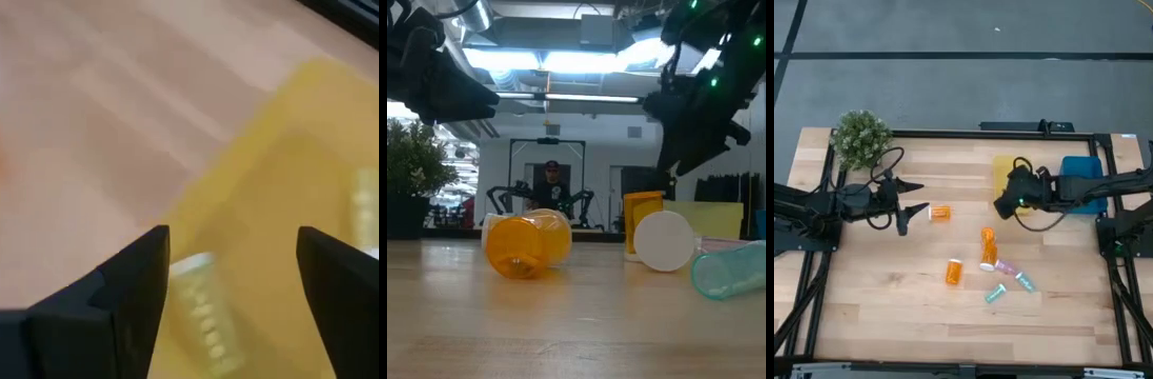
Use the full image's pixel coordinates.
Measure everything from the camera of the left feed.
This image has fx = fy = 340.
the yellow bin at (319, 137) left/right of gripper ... Right.
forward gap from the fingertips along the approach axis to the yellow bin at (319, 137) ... 15.7cm.
